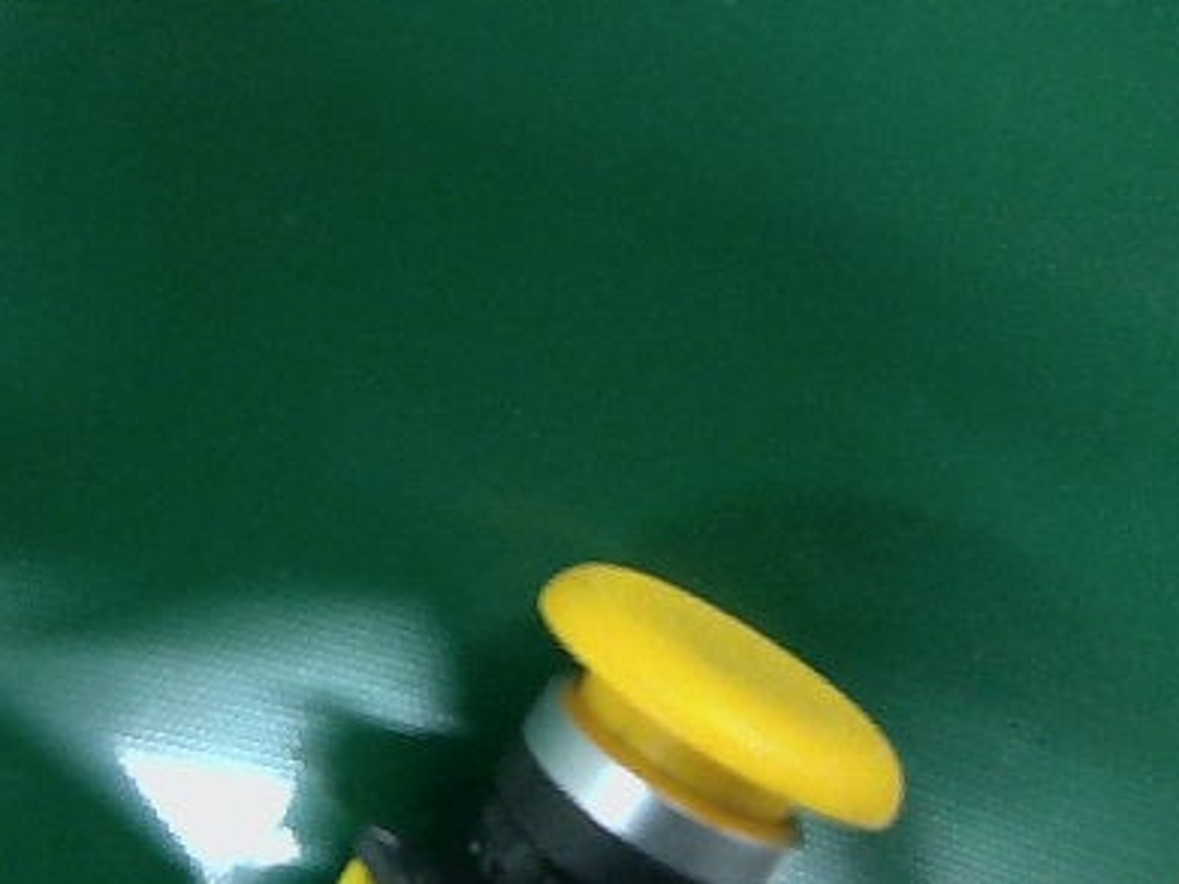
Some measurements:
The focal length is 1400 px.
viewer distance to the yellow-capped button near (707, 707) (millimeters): 127
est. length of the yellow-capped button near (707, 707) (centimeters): 3.8
